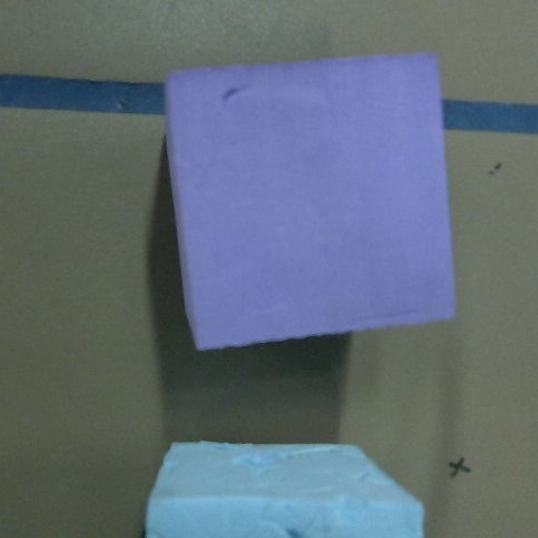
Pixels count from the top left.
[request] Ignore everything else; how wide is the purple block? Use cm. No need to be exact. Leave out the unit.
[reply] 6
